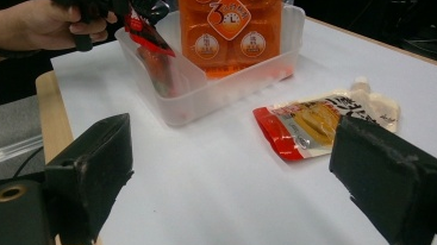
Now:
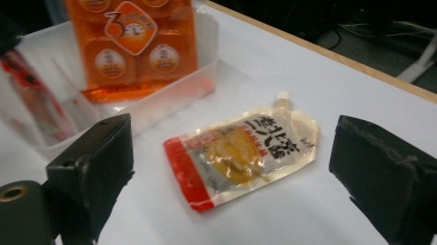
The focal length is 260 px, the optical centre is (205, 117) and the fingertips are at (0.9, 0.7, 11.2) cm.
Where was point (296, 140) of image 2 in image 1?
[376, 117]
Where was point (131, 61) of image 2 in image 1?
[224, 45]
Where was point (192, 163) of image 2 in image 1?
[282, 124]
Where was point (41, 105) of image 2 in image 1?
[163, 69]
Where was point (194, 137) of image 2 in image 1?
[280, 107]
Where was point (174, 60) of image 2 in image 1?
[261, 45]
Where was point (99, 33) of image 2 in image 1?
[202, 20]
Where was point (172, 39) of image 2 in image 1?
[261, 28]
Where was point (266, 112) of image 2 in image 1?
[344, 93]
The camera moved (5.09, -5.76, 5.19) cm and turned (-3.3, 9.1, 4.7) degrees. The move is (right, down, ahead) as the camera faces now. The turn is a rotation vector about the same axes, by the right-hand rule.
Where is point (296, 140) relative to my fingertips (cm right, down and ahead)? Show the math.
Match in image 1: (376, 117)
Lens distortion: small
With the camera's turn undone = (376, 117) rotated by (3.3, -9.1, -4.7) degrees = (321, 91)
Disparity in y = 91 − 140 = -49 px
Pixels from centre = 91 − 117 = -26 px
Depth = (focal length × move down − pixels from centre × move ahead) / disparity = (260 × (-5.76) − (-26) × 5.19) / (-49) = (-1497.6 − (-134.94)) / (-49) = -1362.66 / (-49) = 27.8 cm
Right of the camera = (x − centre x) × depth / focal length = (296 − 205) × 27.8 / 260 = 9.7 cm
Down from the camera = (y − centre y) × depth / focal length = (140 − 117) × 27.8 / 260 = 2.5 cm
From the fingertips = (right, down, depth) − fingertips = (9.7, 2.5, 27.8) − (0.9, 0.7, 11.2) = (8.8, 1.8, 16.6) cm
Between the fingers? no
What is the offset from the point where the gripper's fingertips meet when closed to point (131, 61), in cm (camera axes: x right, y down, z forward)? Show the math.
Match in image 1: (224, 45)
Lens distortion: small
With the camera's turn undone = (224, 45) rotated by (3.3, -9.1, -4.7) degrees = (176, 29)
Disparity in x = 176 − 131 = 45 px
Pixels from centre = 176 − 205 = -29 px
Depth = (focal length × move right − pixels from centre × move ahead) / disparity = (260 × 5.09 − (-29) × 5.19) / 45 = (1323.4 − (-150.51)) / 45 = 1473.91 / 45 = 32.8 cm
Right of the camera = (x − centre x) × depth / focal length = (131 − 205) × 32.8 / 260 = -9.3 cm
Down from the camera = (y − centre y) × depth / focal length = (61 − 117) × 32.8 / 260 = -7.1 cm
From the fingertips = (right, down, depth) − fingertips = (-9.3, -7.1, 32.8) − (0.9, 0.7, 11.2) = (-10.2, -7.8, 21.6) cm
Between the fingers? no
